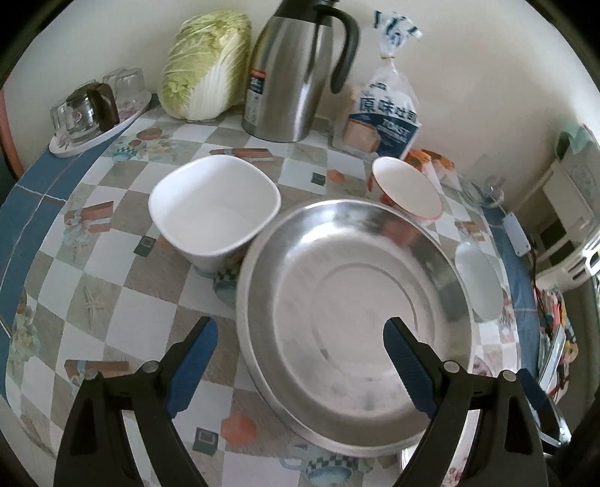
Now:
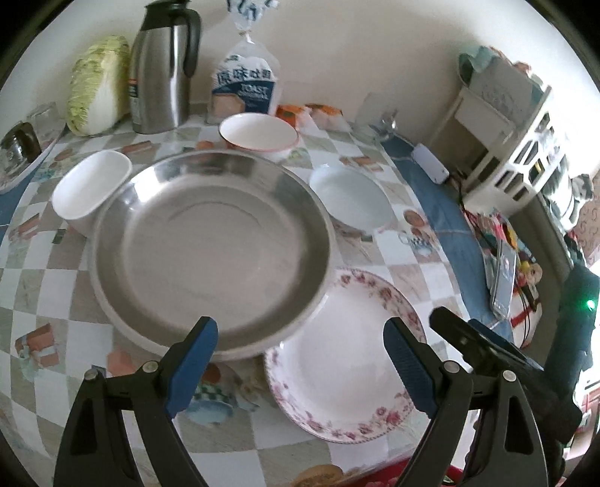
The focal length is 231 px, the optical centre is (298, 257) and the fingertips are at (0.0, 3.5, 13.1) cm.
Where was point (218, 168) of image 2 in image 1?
[377, 225]
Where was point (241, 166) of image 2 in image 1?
[401, 231]
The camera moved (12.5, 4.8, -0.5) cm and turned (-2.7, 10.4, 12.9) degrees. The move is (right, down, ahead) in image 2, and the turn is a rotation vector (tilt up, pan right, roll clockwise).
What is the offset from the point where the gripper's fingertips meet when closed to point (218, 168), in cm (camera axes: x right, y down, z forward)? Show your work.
Match in image 1: (377, 225)
Lens distortion: too large to triangulate
Depth ~ 24.3 cm
Right of the camera ~ -9.4 cm
Down from the camera ~ -10.5 cm
From the fingertips = (right, down, depth) - fingertips = (-9.4, -10.5, 24.3) - (0.0, 3.5, 13.1) = (-9.4, -14.0, 11.2) cm
Between the fingers? no
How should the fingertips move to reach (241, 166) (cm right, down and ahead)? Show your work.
Match in image 1: (401, 231)
Lens distortion: too large to triangulate
Depth ~ 24.8 cm
Right of the camera ~ -6.7 cm
Down from the camera ~ -10.6 cm
From the fingertips = (right, down, depth) - fingertips = (-6.7, -10.6, 24.8) - (0.0, 3.5, 13.1) = (-6.7, -14.1, 11.7) cm
Between the fingers? no
